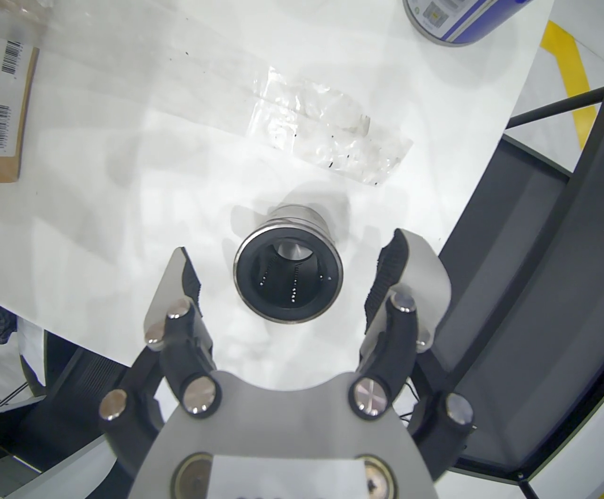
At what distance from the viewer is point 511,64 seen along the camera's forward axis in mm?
123

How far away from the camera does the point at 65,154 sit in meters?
0.17

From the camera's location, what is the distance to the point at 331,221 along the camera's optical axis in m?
0.16

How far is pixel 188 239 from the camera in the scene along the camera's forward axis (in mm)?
177

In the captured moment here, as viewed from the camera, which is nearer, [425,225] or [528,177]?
[425,225]

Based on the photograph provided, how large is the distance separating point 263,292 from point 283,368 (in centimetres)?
12.9

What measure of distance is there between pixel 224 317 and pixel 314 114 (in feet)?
0.56

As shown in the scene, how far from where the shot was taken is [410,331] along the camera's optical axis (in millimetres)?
72

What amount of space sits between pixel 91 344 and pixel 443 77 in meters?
0.37

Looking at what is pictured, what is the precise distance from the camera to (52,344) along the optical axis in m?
0.53

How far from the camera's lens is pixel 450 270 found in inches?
26.38

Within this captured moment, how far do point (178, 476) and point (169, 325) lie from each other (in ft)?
0.15

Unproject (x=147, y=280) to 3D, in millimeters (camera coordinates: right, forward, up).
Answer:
(-125, 191, -33)

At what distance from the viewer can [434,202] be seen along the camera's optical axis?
15.1cm

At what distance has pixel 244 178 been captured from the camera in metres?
0.16

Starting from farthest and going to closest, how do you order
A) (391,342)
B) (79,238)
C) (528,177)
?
1. (528,177)
2. (79,238)
3. (391,342)

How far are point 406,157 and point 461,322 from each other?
30.11 inches

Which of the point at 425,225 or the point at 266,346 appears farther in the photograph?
the point at 266,346

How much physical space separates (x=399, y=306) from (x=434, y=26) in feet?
0.51

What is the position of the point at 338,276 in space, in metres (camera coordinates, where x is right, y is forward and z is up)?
(0.020, 0.101, -0.015)

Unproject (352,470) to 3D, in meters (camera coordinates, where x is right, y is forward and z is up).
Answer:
(0.013, 0.044, -0.048)

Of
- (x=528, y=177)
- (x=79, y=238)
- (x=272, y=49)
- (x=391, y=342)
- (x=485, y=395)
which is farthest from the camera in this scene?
(x=528, y=177)

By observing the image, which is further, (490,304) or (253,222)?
(490,304)
